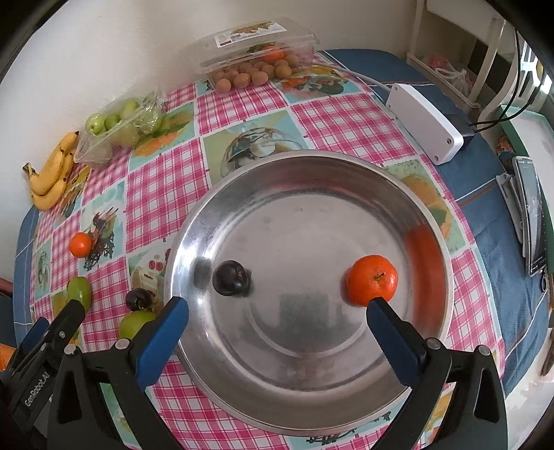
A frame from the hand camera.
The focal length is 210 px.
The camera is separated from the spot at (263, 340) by 161 millimeters.
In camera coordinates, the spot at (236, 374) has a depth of 147 millimeters.
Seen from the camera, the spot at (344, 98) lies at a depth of 237 millimeters.
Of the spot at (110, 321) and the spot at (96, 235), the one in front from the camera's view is the spot at (110, 321).
